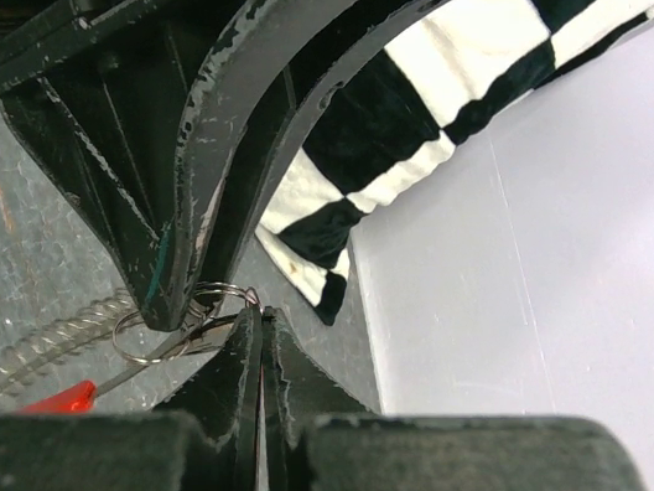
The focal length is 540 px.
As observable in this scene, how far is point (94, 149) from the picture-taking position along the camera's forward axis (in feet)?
0.406

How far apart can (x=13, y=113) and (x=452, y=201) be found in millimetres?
734

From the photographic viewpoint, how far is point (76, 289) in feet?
1.563

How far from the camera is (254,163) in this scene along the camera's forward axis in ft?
0.448

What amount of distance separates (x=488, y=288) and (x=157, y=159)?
0.703m

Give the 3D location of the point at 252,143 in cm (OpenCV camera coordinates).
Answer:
(-1.9, -2.6, 13.3)

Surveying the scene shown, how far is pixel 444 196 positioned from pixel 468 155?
6.7 centimetres

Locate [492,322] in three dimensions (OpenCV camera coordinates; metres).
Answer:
(0.225, 0.107, 0.764)

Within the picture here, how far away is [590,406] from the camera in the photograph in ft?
2.255

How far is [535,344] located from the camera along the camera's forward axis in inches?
28.71

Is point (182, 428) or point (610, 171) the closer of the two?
point (182, 428)

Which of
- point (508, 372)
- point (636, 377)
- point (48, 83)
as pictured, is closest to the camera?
point (48, 83)

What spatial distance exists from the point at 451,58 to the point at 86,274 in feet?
1.401

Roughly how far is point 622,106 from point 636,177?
91mm

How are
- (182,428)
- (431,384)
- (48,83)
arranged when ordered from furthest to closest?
1. (431,384)
2. (48,83)
3. (182,428)

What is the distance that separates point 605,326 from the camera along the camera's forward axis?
685 millimetres

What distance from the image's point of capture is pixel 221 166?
0.117m

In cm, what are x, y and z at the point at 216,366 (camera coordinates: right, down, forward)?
(-2.1, 2.3, 9.9)

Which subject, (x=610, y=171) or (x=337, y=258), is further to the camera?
(x=337, y=258)

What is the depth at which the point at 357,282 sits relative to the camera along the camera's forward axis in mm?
854

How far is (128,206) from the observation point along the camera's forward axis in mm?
136

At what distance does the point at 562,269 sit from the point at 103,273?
1.836 ft

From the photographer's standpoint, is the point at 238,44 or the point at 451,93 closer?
the point at 238,44
